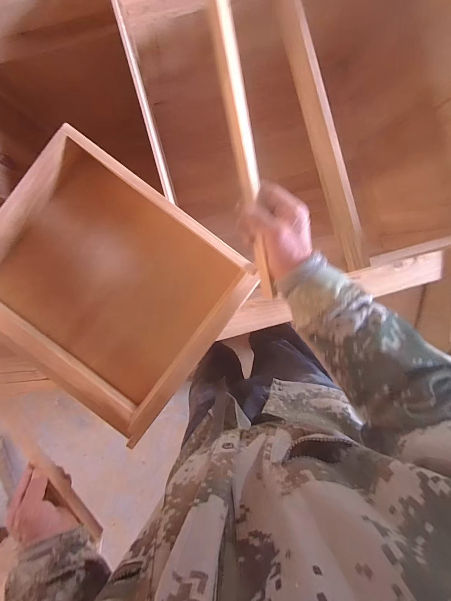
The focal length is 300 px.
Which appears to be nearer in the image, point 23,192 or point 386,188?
point 23,192

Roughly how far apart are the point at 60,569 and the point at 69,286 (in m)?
0.41

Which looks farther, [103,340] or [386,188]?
[386,188]

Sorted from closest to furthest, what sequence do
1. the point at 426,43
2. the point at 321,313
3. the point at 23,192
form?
the point at 321,313 → the point at 23,192 → the point at 426,43

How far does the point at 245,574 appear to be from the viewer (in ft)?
0.80

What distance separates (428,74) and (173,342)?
1085 mm

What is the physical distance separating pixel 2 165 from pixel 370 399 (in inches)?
39.97

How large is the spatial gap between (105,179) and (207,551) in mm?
528

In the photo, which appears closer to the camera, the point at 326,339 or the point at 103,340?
the point at 326,339

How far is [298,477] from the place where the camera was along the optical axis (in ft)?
0.88

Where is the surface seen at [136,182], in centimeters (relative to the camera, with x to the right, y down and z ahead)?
(-15.6, -20.9, 48.9)

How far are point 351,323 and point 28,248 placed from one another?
0.57 m

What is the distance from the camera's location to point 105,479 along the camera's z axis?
4.133 feet

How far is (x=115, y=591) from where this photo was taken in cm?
27.4

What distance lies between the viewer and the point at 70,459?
1.35 metres

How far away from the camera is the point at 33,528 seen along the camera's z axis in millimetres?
434

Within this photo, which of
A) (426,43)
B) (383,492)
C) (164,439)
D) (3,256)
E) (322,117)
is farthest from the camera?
(164,439)

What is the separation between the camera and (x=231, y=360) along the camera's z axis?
3.754 ft

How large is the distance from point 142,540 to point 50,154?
568 millimetres

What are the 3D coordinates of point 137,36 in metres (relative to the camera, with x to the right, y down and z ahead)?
(-0.245, -0.739, 0.733)

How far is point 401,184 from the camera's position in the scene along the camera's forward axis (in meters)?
1.12

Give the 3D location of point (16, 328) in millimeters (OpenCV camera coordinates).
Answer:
(-404, 48, 562)

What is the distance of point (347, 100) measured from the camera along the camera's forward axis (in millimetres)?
1107
